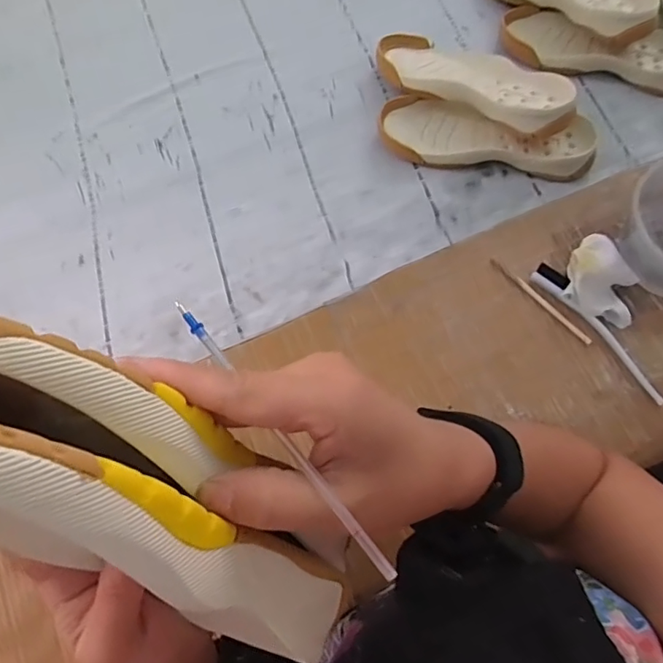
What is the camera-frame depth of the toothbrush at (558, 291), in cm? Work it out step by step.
Edge pixels: (532, 272), (662, 401)
Physical size parallel to the image plane ≈ 17.6 cm
Apparent size = √((662 − 532)² + (401 − 272)²) = 183 px
Focal length ≈ 540 px
Depth = focal length × physical size ÷ apparent size = 540 × 17.6 ÷ 183 = 51.9 cm
